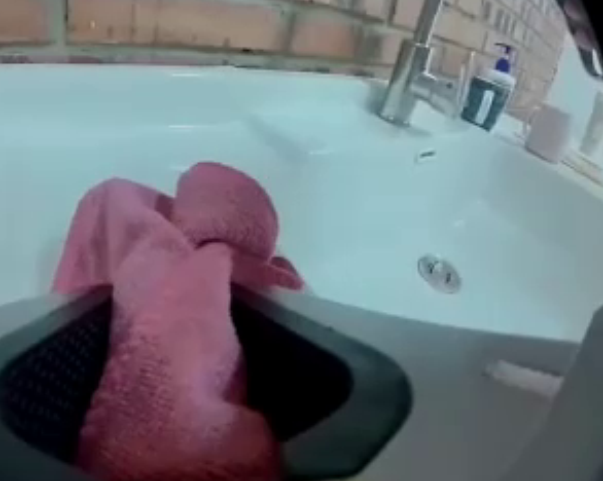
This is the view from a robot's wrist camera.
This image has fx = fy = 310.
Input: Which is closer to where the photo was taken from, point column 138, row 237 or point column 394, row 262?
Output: point column 138, row 237
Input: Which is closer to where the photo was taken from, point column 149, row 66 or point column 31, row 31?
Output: point column 31, row 31
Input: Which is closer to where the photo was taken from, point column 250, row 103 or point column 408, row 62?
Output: point column 250, row 103
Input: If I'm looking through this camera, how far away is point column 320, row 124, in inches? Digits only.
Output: 13.8
